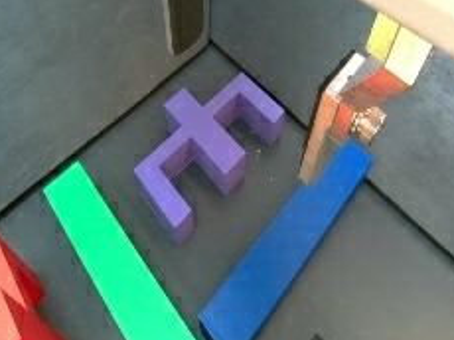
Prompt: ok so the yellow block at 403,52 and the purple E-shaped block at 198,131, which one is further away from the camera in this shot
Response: purple E-shaped block

